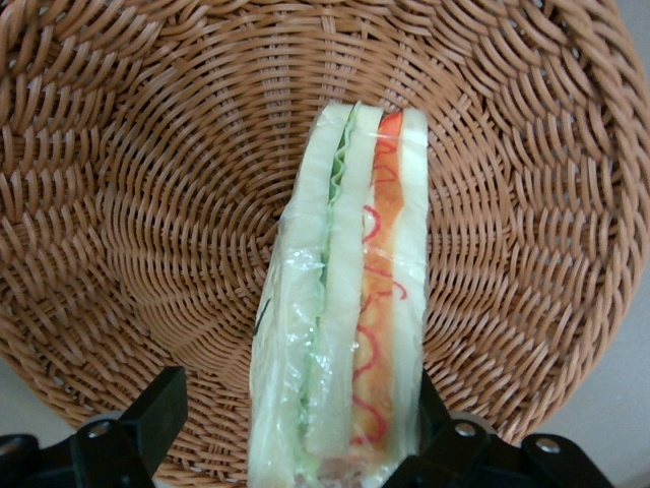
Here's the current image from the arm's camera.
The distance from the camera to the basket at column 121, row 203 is 0.202 metres.
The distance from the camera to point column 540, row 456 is 0.094 metres.
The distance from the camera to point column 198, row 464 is 0.218 metres.
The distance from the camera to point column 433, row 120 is 0.185 metres.
